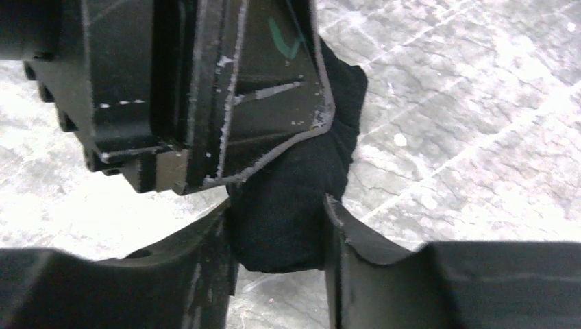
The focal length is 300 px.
1. Work out how far the spot at pixel (16, 62) is from the camera's viewpoint.
15.0 centimetres
2. How much is the distance from the spot at pixel (356, 210) to the spot at pixel (473, 107)?
9.3 centimetres
3. Please compare the spot at pixel (290, 129) and the spot at pixel (536, 162) and say which is nearer to the camera.
the spot at pixel (290, 129)
4. Report the point-to-point distance between the spot at pixel (536, 162) and the spot at pixel (338, 20).
14.6 centimetres
5. For this image, determine the depth of the spot at pixel (338, 20).
16.7 centimetres
6. Estimate the distance between the camera and the spot at pixel (497, 33).
17.7 centimetres
